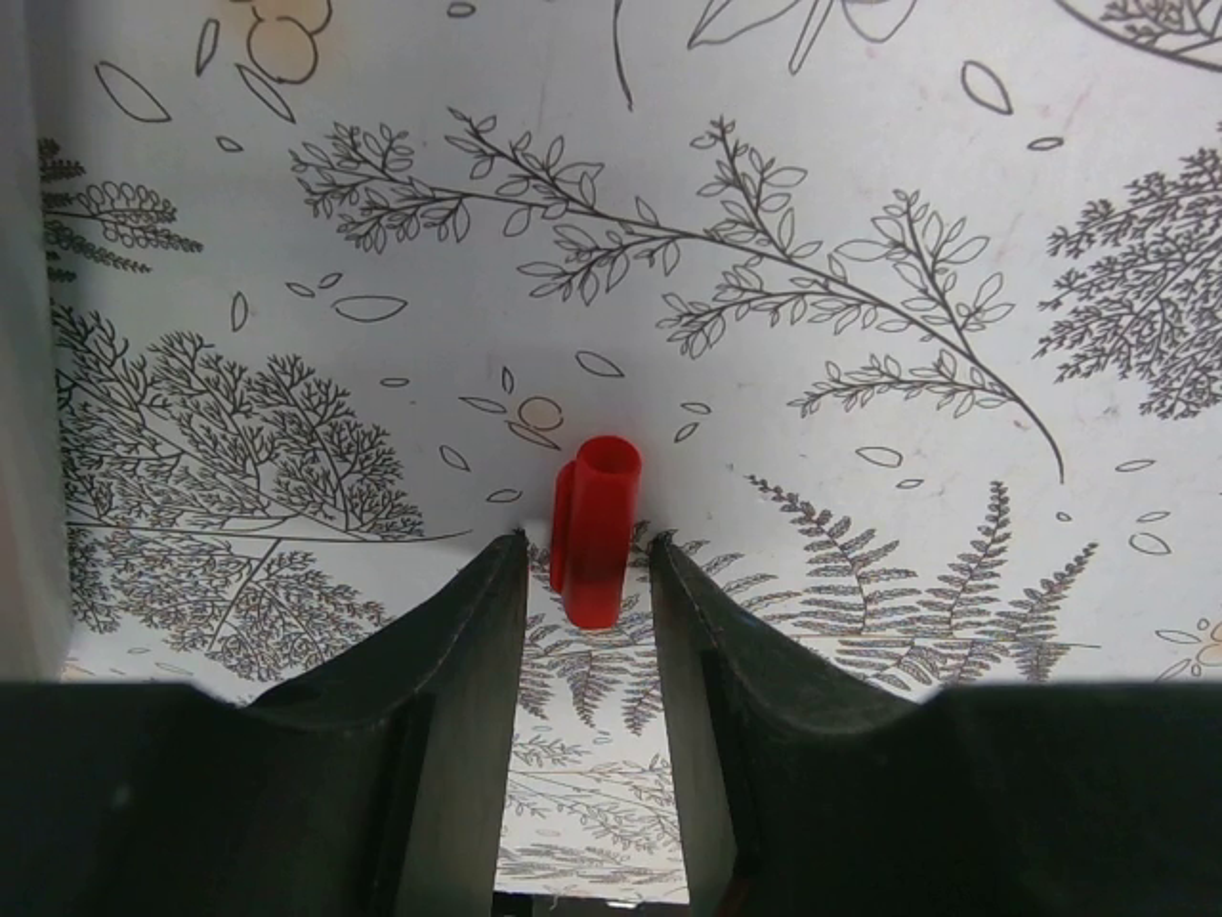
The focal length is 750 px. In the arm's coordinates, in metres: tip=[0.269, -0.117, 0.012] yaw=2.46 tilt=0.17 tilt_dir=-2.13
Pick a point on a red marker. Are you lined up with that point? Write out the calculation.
Red marker: at (600, 482)
Where the gripper would land: (589, 556)
Error right in the picture ≈ 0.002 m
Error up in the picture ≈ 0.028 m
Picture right, in the arm's axes = (cos(yaw), sin(yaw)) = (cos(2.46), sin(2.46)) = (-0.777, 0.630)
Picture up, in the arm's axes = (-sin(yaw), cos(yaw)) = (-0.630, -0.777)
Move = error right × picture right + error up × picture up = 0.002 × (-0.777, 0.630) + 0.028 × (-0.630, -0.777) = (-0.019, -0.020) m
New position = tip + move = (0.269, -0.117) + (-0.019, -0.020) = (0.250, -0.137) m
Length of the move = √((-0.019)² + (-0.020)²) = 0.028 m
Lined up (within 0.02 m)? 0.028 ≥ 0.02, so no
